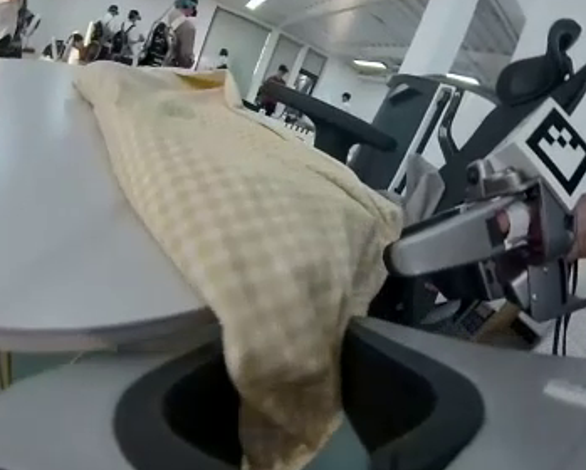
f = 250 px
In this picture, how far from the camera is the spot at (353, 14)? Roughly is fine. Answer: 325 cm.
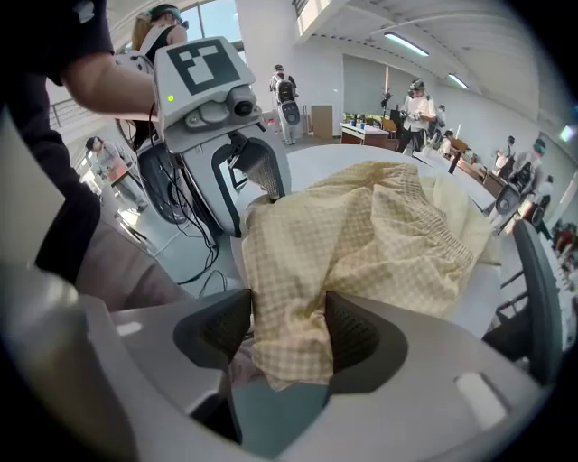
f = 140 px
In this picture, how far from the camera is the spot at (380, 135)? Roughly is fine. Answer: 137 cm.
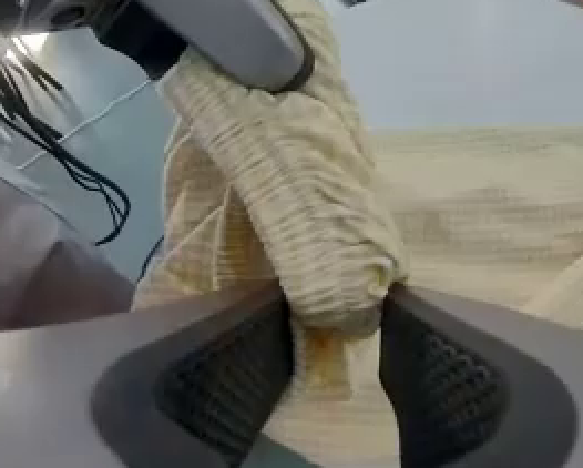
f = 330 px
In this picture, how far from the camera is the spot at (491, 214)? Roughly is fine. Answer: 19 cm.
